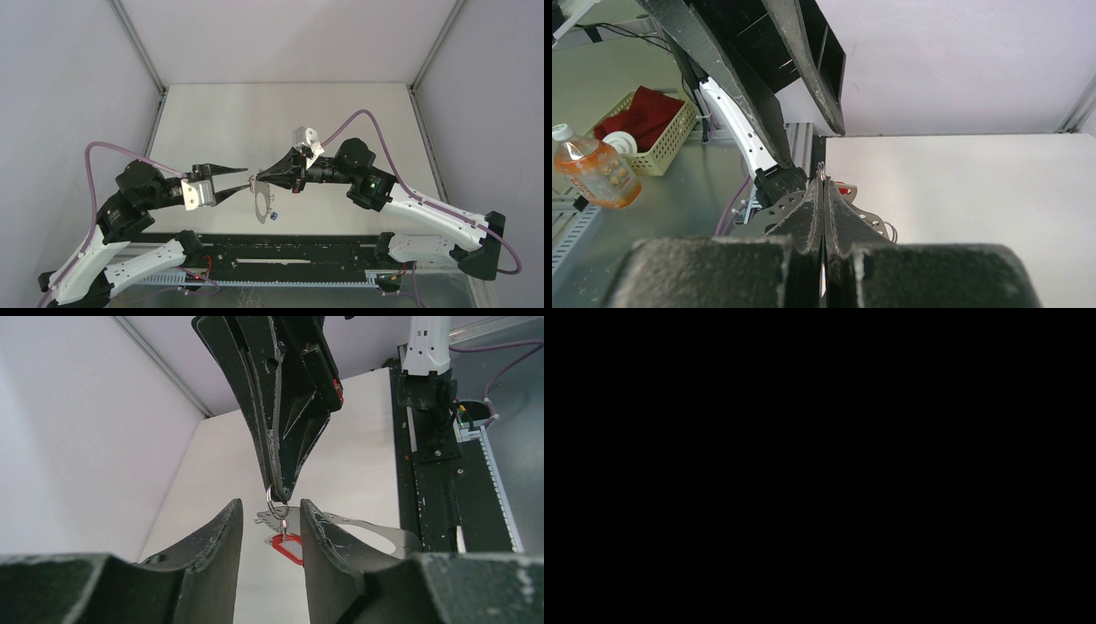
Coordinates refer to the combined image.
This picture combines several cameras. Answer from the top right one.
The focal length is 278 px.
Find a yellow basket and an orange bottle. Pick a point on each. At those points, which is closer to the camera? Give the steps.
Yellow basket: pixel (670, 138), depth ≈ 69.1 cm
Orange bottle: pixel (593, 170), depth ≈ 52.0 cm
Compare the depths: 52.0 < 69.1
Answer: orange bottle
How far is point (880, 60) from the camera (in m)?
0.669
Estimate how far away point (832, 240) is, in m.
0.073
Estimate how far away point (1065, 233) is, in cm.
52.8
